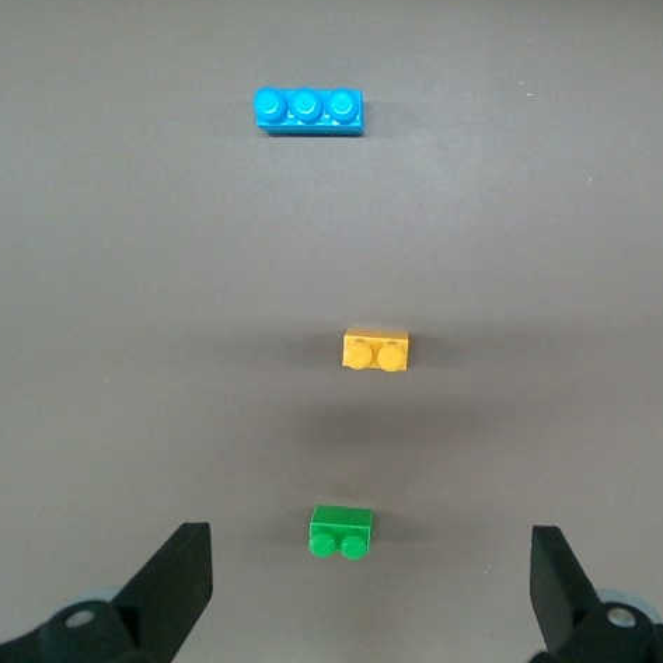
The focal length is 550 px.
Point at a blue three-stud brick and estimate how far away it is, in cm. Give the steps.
Pixel: (283, 110)
Edges: (254, 110), (362, 112)
Size in pixels = sqrt((362 - 254)**2 + (112 - 110)**2) = 108 px
Real size ~ 9.4 cm
Depth = focal length * real size / size in pixels = 550 * 9.4 / 108 = 47.9 cm
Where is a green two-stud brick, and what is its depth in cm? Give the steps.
Pixel: (339, 529)
Edges: (311, 530), (371, 535)
Size in pixels = sqrt((371 - 311)**2 + (535 - 530)**2) = 60 px
Real size ~ 6.3 cm
Depth = focal length * real size / size in pixels = 550 * 6.3 / 60 = 57.8 cm
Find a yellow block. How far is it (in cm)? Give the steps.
Pixel: (370, 348)
Edges: (344, 348), (407, 353)
Size in pixels = sqrt((407 - 344)**2 + (353 - 348)**2) = 63 px
Real size ~ 6.0 cm
Depth = focal length * real size / size in pixels = 550 * 6.0 / 63 = 52.4 cm
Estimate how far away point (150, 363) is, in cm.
56.1
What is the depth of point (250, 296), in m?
0.550
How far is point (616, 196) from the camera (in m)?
0.540
